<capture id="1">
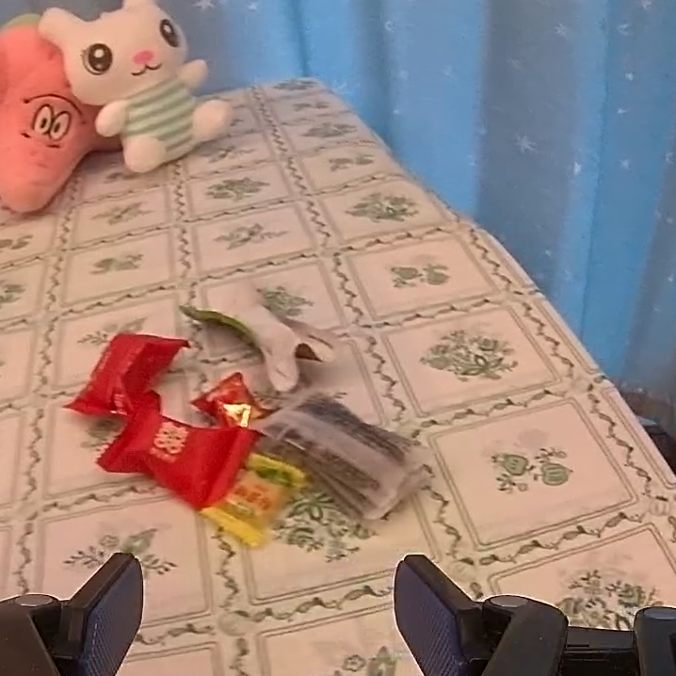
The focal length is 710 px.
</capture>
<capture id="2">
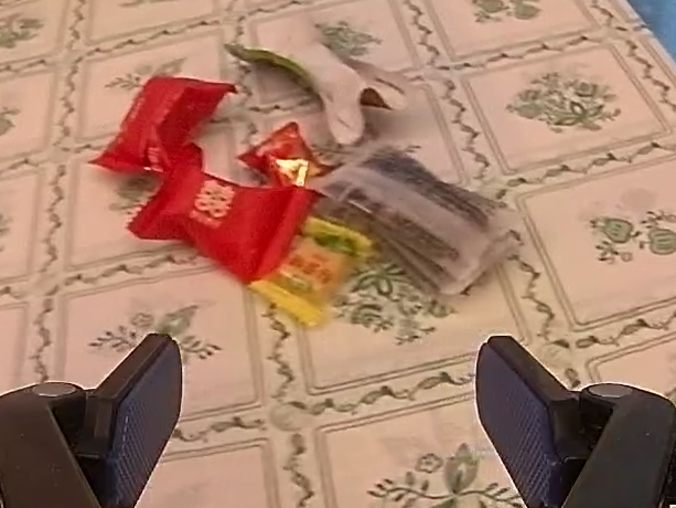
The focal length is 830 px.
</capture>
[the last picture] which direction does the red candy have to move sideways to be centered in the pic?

right

